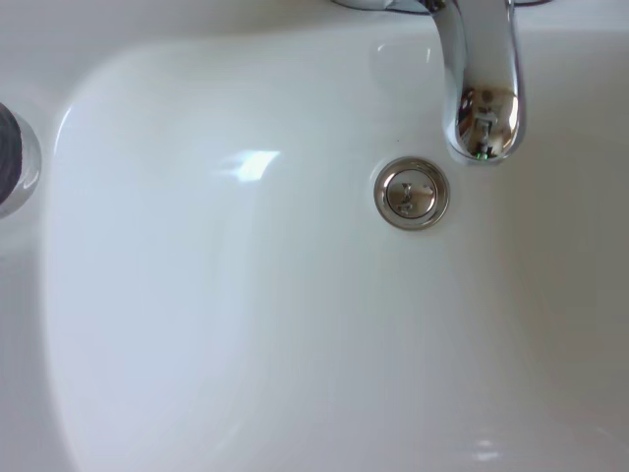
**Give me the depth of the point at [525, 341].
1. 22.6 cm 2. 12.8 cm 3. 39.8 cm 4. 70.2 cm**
3

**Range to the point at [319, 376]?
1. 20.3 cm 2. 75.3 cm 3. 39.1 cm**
3

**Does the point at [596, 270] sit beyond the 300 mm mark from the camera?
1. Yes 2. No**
1

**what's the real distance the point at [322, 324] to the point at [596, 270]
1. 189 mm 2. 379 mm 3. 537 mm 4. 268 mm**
1

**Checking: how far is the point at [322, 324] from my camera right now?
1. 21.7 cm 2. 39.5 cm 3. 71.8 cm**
2

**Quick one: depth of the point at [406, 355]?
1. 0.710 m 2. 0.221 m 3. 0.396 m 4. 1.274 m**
3

